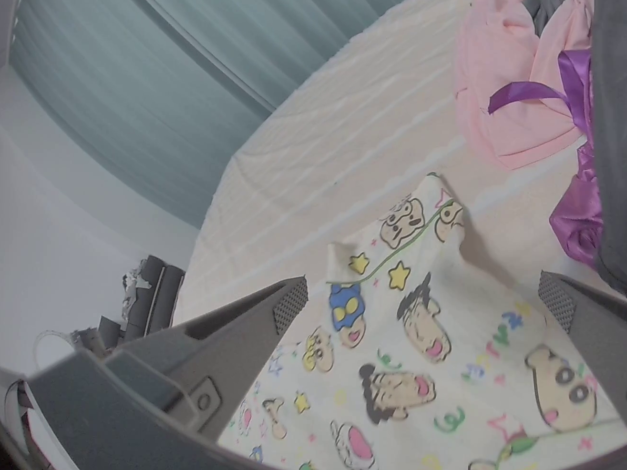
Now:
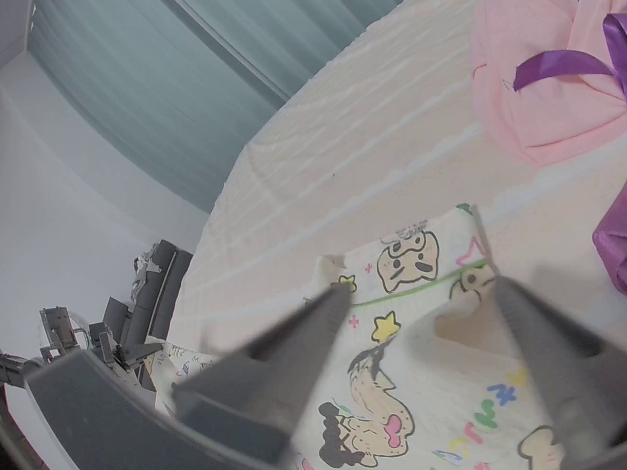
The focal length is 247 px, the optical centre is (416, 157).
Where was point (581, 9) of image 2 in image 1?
[541, 46]
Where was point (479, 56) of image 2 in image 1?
[461, 82]
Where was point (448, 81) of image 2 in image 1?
[434, 98]
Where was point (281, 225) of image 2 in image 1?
[287, 231]
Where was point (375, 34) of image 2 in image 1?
[360, 47]
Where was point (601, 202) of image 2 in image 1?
[555, 195]
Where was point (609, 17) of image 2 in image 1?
[562, 53]
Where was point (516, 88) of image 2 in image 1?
[490, 112]
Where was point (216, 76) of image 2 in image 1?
[201, 87]
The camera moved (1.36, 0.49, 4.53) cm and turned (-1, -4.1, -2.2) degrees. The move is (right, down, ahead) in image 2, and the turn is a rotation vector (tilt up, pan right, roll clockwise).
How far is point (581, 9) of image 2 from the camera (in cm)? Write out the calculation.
Same point in image 1: (541, 46)
Lens distortion: too large to triangulate
Estimated depth ≈ 12.9 cm
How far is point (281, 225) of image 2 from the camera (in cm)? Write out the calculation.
Same point in image 1: (287, 231)
Lens distortion: too large to triangulate
Estimated depth ≈ 31.9 cm
